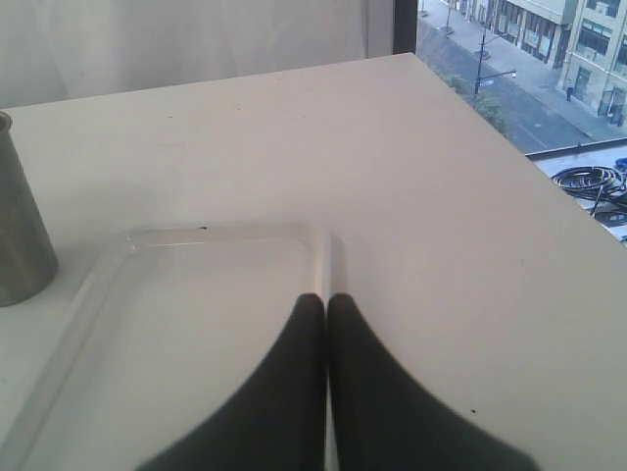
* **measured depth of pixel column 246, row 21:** 75 centimeters.
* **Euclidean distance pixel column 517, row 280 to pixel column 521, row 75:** 205 centimeters.
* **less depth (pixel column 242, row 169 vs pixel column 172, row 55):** Pixel column 242, row 169.
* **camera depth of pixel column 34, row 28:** 70 centimeters.
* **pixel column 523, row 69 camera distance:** 215 centimeters.
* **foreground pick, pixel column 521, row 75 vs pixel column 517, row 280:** Pixel column 517, row 280.
